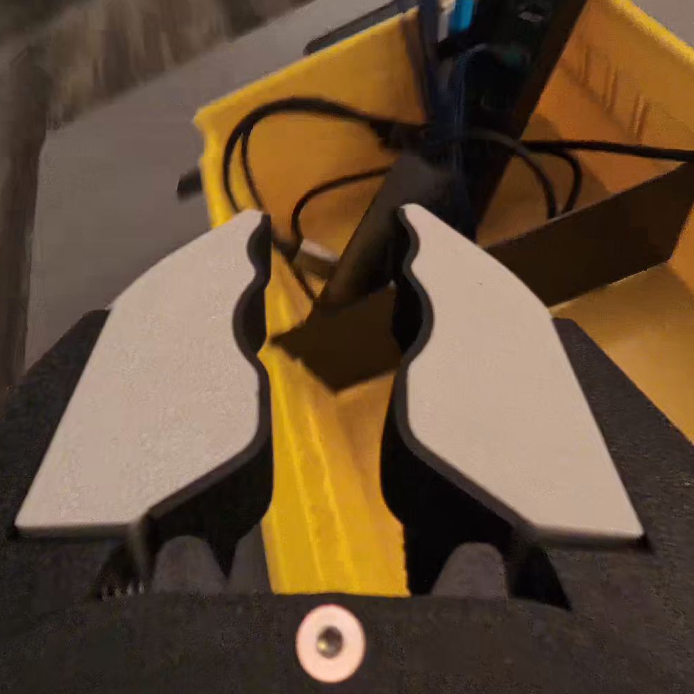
Which object lies further away from the lens, point (328, 64) or point (391, 300)? Answer in a sentence.

Point (328, 64) is more distant.

Say the depth of point (248, 384). Answer in a sentence.

I'd say 8.1 cm.

For point (642, 202) and point (247, 64), which is farther from the camera? Tell me briefly.

Point (247, 64), I'd say.

does point (372, 222) exceed 70 cm in distance from the camera
Yes or no?

No.

Tell me the distance between point (248, 384) and point (247, 64). Answer in a sentence.

The distance is about 47.7 cm.

Depth estimate for point (463, 355), please. Answer in a sentence.

Its depth is about 8.8 cm.

Checking: how far is point (391, 300) from point (642, 202)? Tell me briefly.

Straight line: 11.4 cm.

